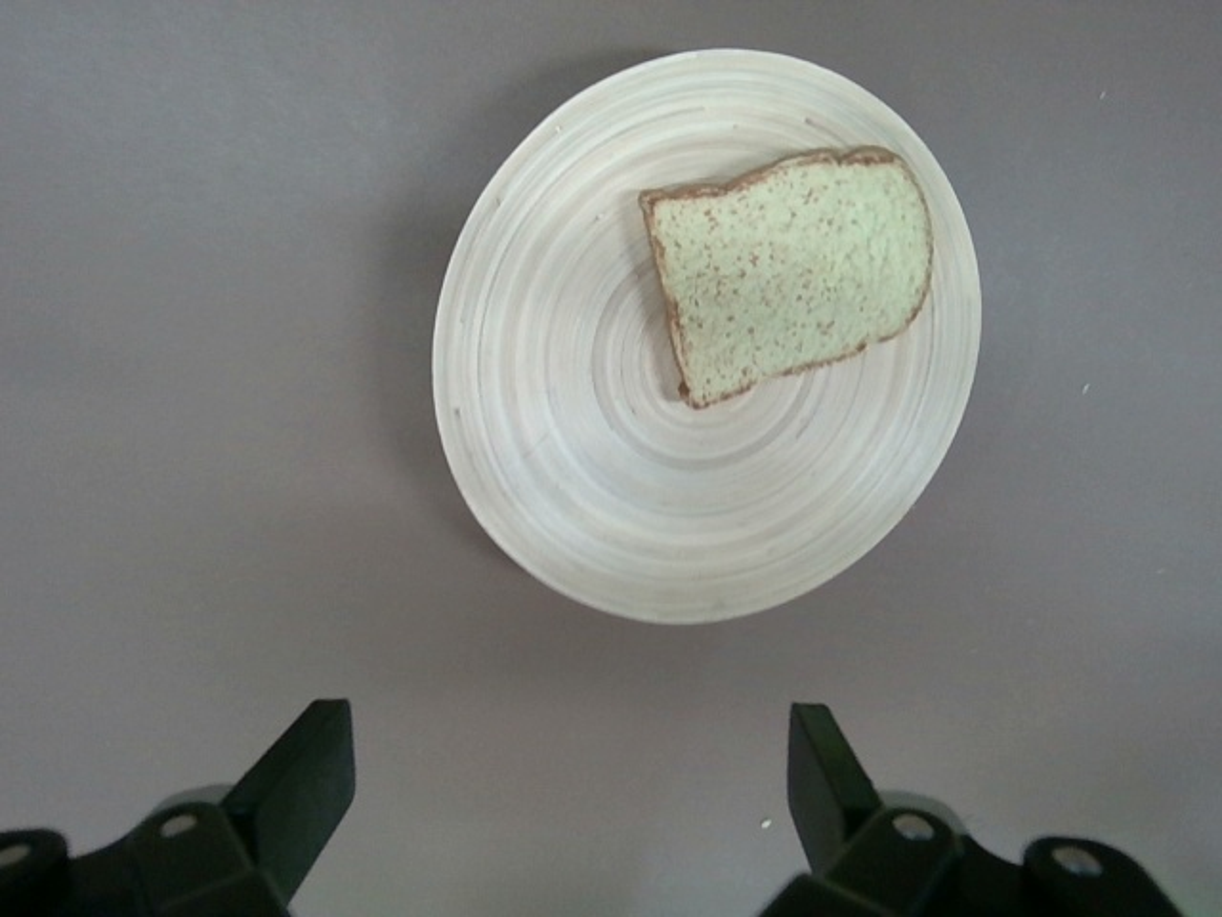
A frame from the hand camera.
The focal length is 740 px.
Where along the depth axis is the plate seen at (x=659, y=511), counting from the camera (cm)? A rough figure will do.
It's about 44 cm away.
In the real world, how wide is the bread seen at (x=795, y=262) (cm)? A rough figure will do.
My estimate is 14 cm.
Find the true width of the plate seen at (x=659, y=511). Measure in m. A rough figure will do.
Approximately 0.30 m.
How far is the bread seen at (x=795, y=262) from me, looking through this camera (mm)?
Somewhere near 384 mm.
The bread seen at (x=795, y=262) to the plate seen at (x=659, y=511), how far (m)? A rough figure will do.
It comes to 0.16 m.
